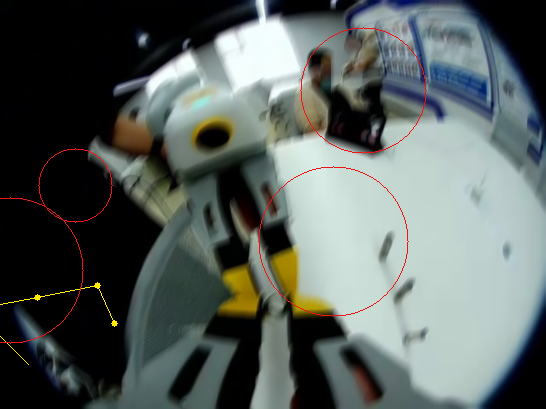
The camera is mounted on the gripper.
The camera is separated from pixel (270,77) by 330 centimetres.
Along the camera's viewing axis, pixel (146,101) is 304 centimetres out.
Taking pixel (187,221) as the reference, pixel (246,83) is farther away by 312 centimetres.
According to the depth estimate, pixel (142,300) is 19 centimetres from the camera.
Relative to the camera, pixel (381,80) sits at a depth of 156 centimetres.
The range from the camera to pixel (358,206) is 36 centimetres.
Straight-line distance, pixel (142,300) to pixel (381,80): 277 centimetres.
